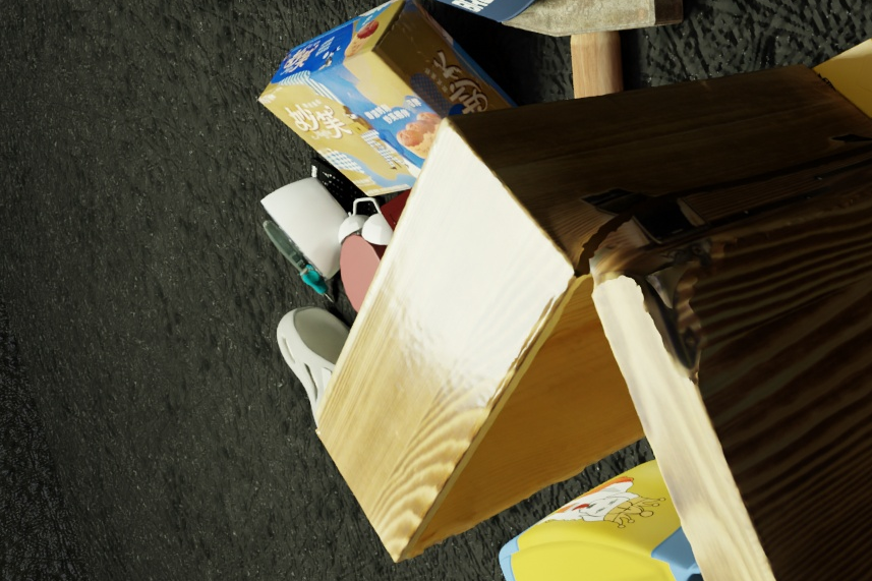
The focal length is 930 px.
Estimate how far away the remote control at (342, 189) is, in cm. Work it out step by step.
Edge pixels: (310, 165), (377, 211)
Actual span parallel to the image plane ≈ 9.3 cm
Span in pixels = √((377 − 310)² + (211 − 165)²) = 81 px
Distance from the camera = focal length × actual span ÷ span in pixels = 930 × 9.3 ÷ 81 = 106.8 cm
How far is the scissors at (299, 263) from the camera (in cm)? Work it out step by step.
Edge pixels: (263, 221), (332, 300)
Actual span parallel to the image plane ≈ 12.2 cm
Span in pixels = √((332 − 263)² + (300 − 221)²) = 105 px
Distance from the camera = focal length × actual span ÷ span in pixels = 930 × 12.2 ÷ 105 = 108.1 cm
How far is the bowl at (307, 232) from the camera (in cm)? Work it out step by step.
Edge pixels: (268, 194), (336, 273)
Actual span parallel to the image plane ≈ 11.6 cm
Span in pixels = √((336 − 268)² + (273 − 194)²) = 104 px
Distance from the camera = focal length × actual span ÷ span in pixels = 930 × 11.6 ÷ 104 = 103.7 cm
